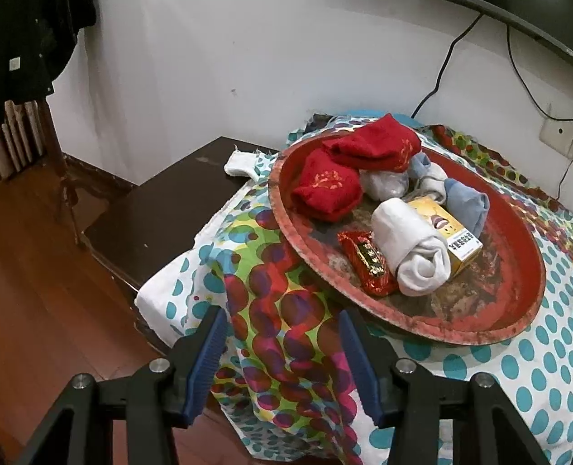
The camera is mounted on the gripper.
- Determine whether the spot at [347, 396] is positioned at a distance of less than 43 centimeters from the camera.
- yes
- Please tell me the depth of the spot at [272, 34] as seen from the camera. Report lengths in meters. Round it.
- Approximately 0.52 meters.
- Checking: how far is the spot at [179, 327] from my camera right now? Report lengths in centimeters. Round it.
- Roughly 33 centimeters from the viewpoint.
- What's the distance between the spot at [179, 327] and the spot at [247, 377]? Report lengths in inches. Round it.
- It comes to 6 inches.
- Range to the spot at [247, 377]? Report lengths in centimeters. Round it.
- It's about 24 centimeters away.
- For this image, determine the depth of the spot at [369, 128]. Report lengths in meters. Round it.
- I'd say 0.27 meters.
